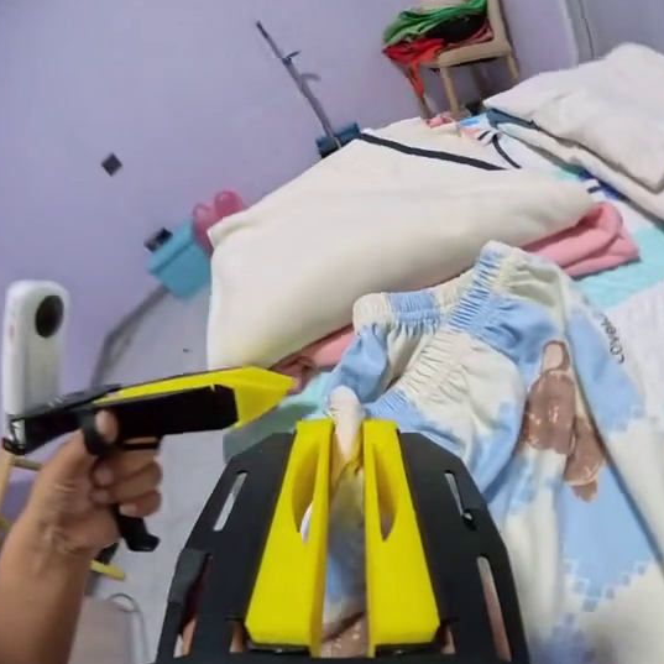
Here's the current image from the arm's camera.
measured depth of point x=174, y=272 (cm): 201
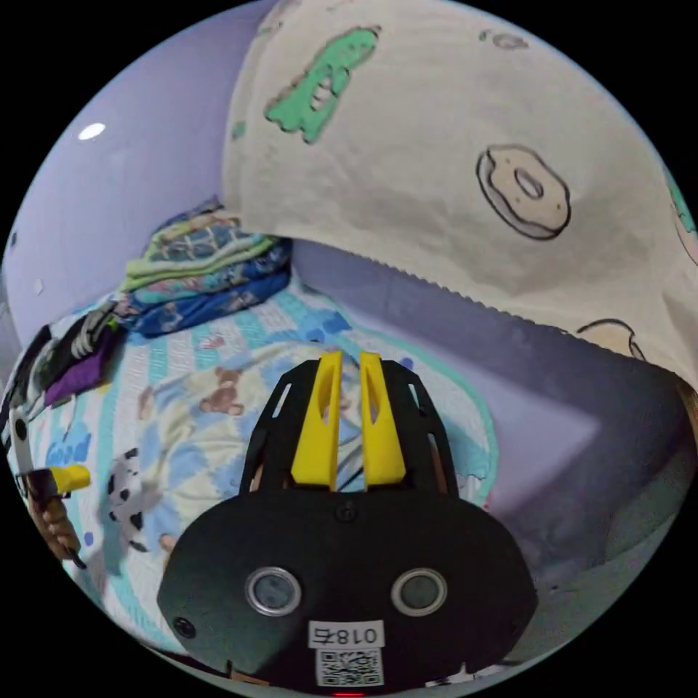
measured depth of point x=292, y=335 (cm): 48
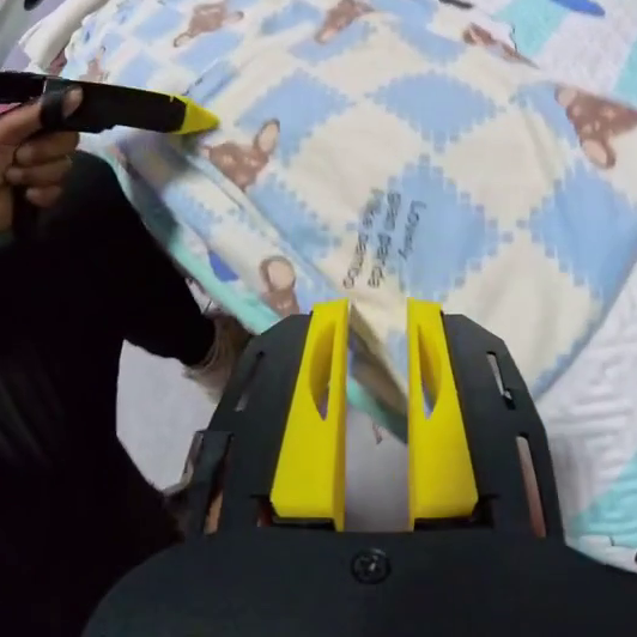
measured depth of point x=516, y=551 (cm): 4
